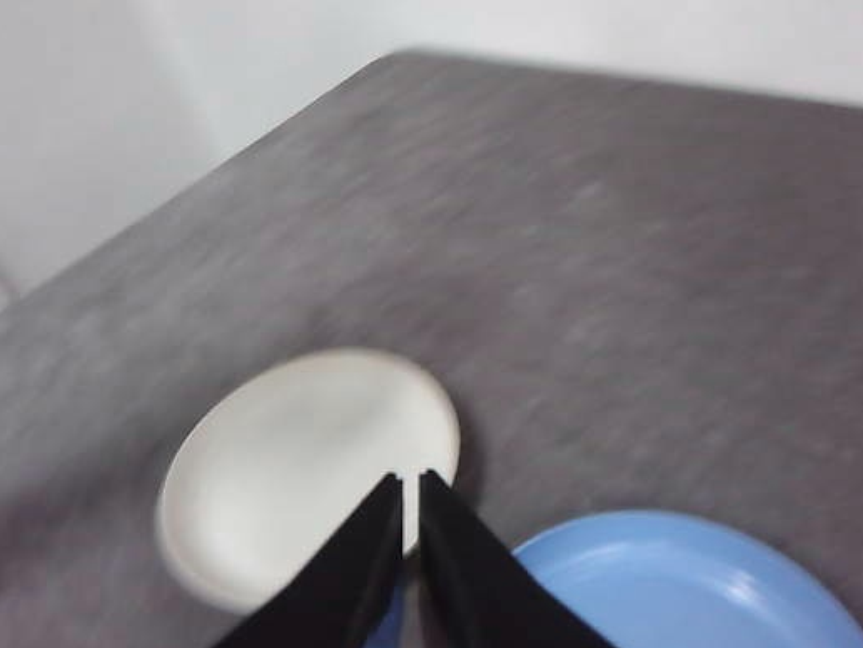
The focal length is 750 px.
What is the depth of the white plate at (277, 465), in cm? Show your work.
Real span ≈ 20.1 cm
Opposite edges: (158, 527), (454, 415)
Span in pixels = √((454 - 158)² + (527 - 415)²) = 316 px
Distance from the camera = focal length × real span / span in pixels = 750 × 20.1 / 316 = 47.7 cm
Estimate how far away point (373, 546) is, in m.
0.10
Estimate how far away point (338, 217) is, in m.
0.73
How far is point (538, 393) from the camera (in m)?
0.51
